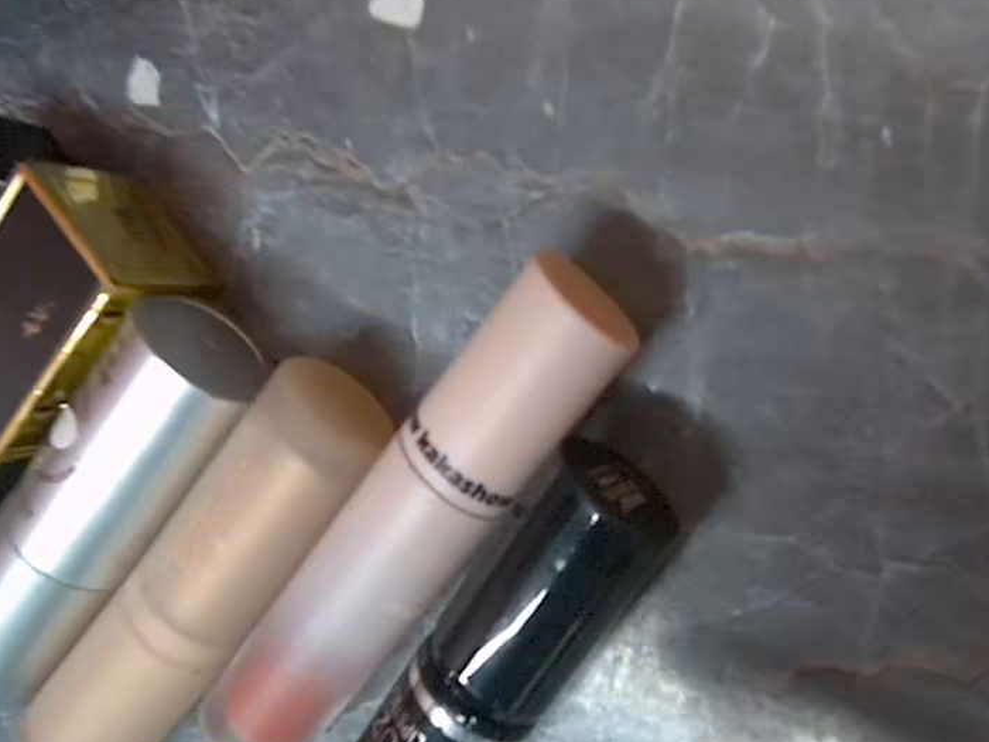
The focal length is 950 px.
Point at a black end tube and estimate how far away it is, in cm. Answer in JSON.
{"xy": [500, 673], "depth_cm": 13.2}
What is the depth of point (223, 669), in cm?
15.6
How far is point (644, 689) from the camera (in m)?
0.147
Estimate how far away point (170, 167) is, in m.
0.157
